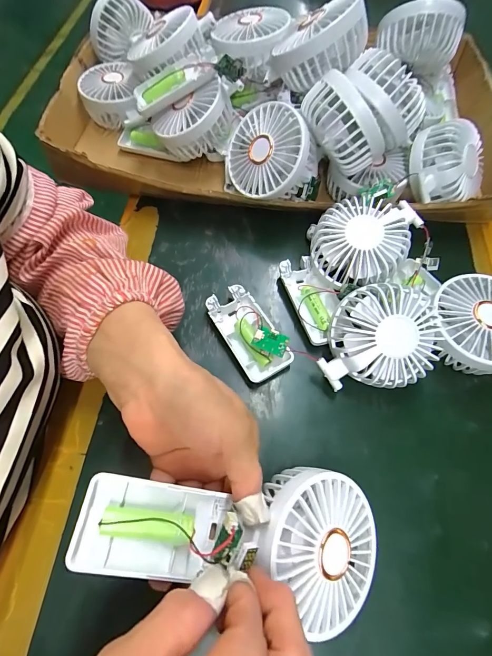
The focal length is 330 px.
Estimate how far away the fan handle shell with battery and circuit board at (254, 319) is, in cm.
30.2
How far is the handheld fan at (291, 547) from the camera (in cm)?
18.5
